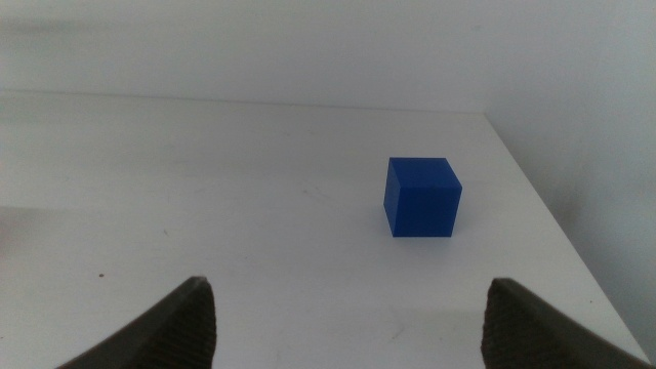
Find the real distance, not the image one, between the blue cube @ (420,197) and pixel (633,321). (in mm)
303mm.

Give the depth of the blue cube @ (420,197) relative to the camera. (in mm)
381mm.

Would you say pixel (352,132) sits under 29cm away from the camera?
No.

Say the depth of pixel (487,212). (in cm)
45.1cm.

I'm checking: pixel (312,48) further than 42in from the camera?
No.

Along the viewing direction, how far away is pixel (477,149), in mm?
568mm.

